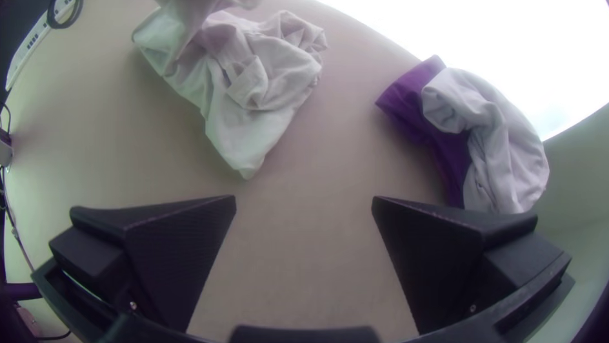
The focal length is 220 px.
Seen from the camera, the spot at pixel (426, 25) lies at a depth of 41.7 centimetres.
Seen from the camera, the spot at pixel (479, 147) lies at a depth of 21.9 centimetres.
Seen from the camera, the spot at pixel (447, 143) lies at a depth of 24.2 centimetres.
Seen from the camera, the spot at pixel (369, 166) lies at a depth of 27.2 centimetres.
